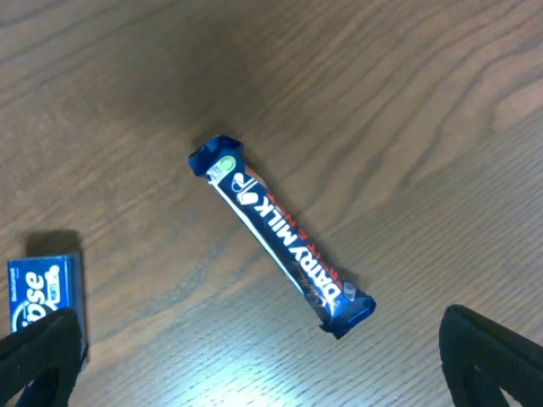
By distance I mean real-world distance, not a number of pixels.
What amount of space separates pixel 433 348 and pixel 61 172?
0.280 metres

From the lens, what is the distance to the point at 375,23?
259 mm

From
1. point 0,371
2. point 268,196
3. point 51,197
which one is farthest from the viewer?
point 51,197

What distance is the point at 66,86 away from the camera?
0.249 meters

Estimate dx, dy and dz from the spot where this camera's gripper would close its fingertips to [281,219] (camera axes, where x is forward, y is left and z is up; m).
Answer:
(0.126, -0.010, 0.025)

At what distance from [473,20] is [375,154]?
11.9 centimetres

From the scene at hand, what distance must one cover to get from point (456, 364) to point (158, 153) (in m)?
0.214

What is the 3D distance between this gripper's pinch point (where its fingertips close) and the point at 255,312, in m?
0.156

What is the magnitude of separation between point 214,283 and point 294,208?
0.074 meters

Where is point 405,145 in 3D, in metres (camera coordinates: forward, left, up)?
(0.256, -0.092, 0.040)

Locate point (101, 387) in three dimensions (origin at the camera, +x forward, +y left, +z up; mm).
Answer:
(240, 114, -123)

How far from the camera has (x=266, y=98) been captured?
0.254 meters

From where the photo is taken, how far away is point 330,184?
25.2cm

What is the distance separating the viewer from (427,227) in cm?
25.3

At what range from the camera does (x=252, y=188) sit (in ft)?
0.728

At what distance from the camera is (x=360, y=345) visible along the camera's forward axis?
0.248 meters

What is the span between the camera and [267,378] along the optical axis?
244mm

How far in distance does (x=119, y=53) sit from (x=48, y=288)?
0.164 metres

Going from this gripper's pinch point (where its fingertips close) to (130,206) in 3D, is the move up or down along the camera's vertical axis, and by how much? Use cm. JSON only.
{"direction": "up", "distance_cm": 3.3}

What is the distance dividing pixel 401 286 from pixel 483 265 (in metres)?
0.058

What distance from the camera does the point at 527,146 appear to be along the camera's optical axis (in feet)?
0.850

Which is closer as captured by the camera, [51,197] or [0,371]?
[0,371]

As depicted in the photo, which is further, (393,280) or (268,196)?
(393,280)

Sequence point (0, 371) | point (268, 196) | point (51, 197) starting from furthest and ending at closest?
1. point (51, 197)
2. point (268, 196)
3. point (0, 371)

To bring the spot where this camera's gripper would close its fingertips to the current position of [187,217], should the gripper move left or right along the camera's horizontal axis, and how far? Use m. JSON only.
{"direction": "left", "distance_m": 0.053}

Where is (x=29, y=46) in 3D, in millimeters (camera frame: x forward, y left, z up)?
(249, 171, 111)
